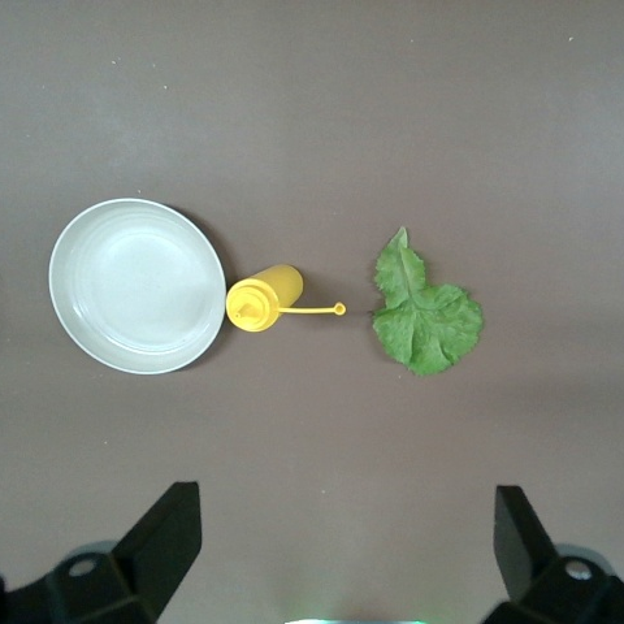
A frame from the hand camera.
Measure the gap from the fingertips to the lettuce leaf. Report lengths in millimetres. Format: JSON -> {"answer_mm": 417}
